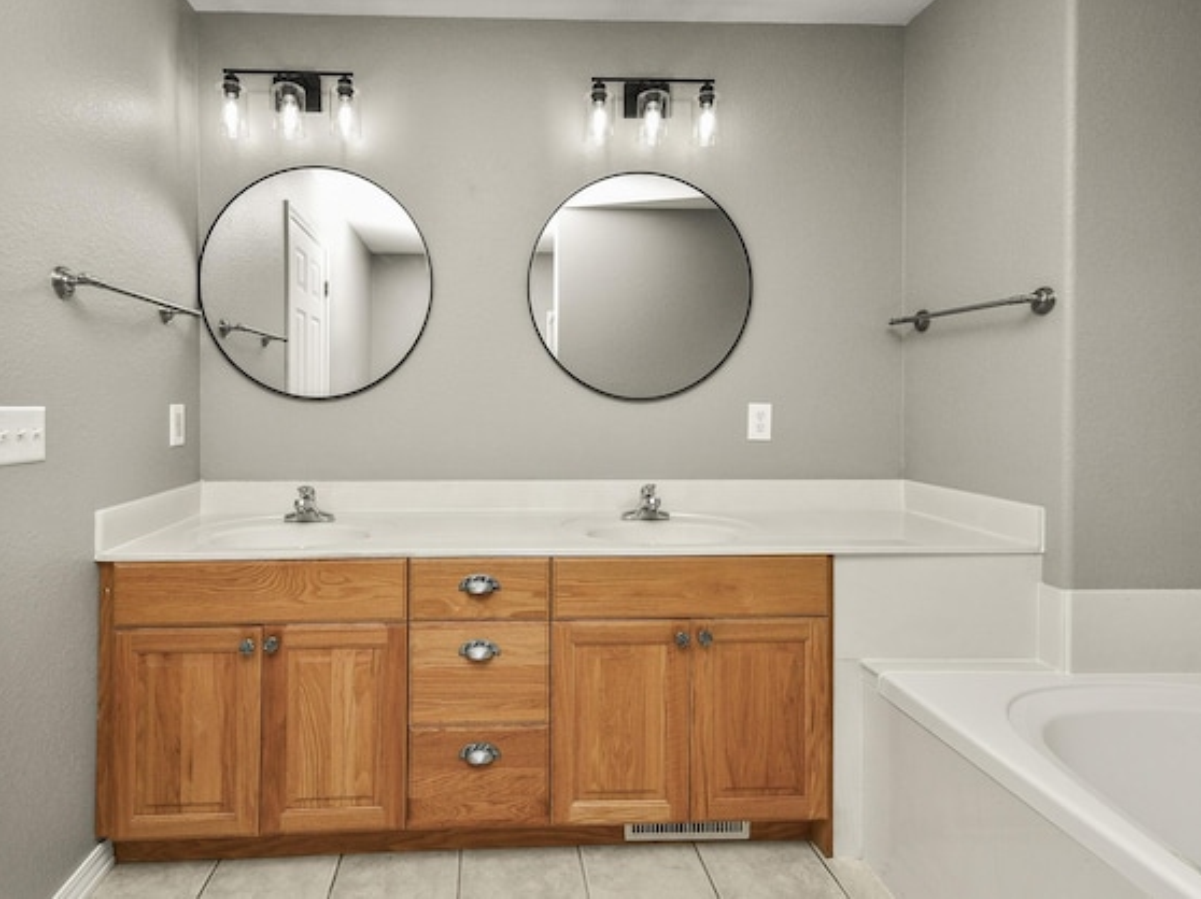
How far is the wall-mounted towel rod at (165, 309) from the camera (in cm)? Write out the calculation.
Endpoints: (51, 271), (200, 319)
Actual span ≈ 31.9 cm
Span in the image = sqrt((200 - 51)^2 + (319 - 271)^2) = 157 px
Focal length ≈ 900 px
Distance = focal length * actual span / span in the image = 900 * 31.9 / 157 = 182.9 cm
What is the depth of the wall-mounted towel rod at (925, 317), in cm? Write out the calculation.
Endpoints: (889, 327), (1056, 295)
Actual span ≈ 38.7 cm
Span in the image = sqrt((1056 - 889)^2 + (327 - 295)^2) = 170 px
Distance = focal length * actual span / span in the image = 900 * 38.7 / 170 = 204.9 cm
